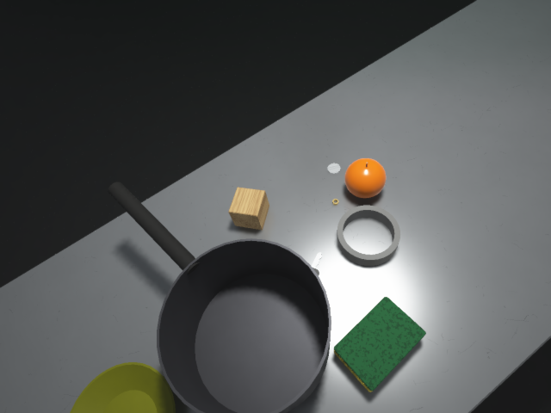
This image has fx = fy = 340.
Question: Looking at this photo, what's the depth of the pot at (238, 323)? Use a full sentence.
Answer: The picture puts the pot at (238, 323) at a depth of 0.493 m.

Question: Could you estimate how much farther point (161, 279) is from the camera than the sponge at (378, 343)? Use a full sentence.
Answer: The depth of point (161, 279) minus the depth of the sponge at (378, 343) comes out to 0.123 m.

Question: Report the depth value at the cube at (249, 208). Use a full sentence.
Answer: The estimated depth of the cube at (249, 208) from the camera is 0.540 m.

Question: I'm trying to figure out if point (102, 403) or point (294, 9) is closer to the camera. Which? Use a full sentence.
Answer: Depth-wise, of point (102, 403) and point (294, 9), the nearer is point (102, 403).

